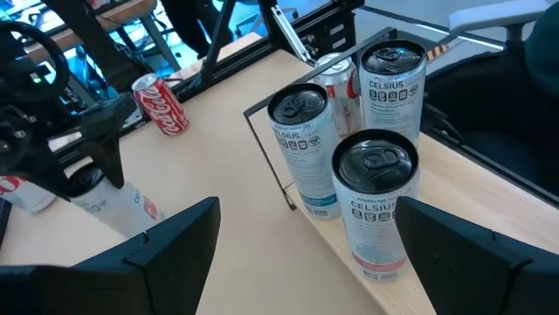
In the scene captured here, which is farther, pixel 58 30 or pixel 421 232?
pixel 58 30

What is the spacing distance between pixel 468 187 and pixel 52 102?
1.492 ft

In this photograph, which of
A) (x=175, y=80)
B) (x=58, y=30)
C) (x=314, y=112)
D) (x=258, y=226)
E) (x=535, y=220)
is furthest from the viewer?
(x=58, y=30)

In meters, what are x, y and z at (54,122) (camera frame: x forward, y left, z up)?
(0.271, 0.221, 0.037)

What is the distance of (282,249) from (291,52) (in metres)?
0.56

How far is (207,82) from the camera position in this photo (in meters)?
0.74

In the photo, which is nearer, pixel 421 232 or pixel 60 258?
pixel 421 232

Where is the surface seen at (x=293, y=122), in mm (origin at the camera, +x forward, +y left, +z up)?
(233, -10, 31)

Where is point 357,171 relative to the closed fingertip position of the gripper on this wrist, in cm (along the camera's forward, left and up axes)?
(7.2, -3.8, 1.2)

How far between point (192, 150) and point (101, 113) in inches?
11.52

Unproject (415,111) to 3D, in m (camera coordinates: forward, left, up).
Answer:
(0.271, -0.128, 0.047)

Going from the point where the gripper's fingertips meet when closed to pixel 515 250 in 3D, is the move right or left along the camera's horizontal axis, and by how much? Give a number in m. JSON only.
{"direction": "right", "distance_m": 0.043}

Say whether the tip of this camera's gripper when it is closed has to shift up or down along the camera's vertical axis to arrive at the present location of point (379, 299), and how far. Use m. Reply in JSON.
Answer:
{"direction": "down", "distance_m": 0.117}

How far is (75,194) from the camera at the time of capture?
1.042 feet

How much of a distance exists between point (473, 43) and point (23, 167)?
2.50 m

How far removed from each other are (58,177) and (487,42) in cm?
249.8

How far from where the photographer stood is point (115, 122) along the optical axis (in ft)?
0.96

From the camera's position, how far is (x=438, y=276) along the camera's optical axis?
8.2 cm

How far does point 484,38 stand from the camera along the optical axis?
6.515ft

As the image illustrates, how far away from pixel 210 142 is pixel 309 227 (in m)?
0.29

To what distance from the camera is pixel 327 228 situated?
0.34 meters

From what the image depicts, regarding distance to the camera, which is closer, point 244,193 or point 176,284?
point 176,284

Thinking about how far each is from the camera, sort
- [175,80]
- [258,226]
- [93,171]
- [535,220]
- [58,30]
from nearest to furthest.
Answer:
[535,220] → [93,171] → [258,226] → [175,80] → [58,30]

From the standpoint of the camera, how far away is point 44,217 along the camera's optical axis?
552 millimetres

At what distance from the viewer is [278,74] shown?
707mm

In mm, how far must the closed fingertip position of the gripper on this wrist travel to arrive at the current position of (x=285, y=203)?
344

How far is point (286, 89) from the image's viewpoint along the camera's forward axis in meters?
0.26
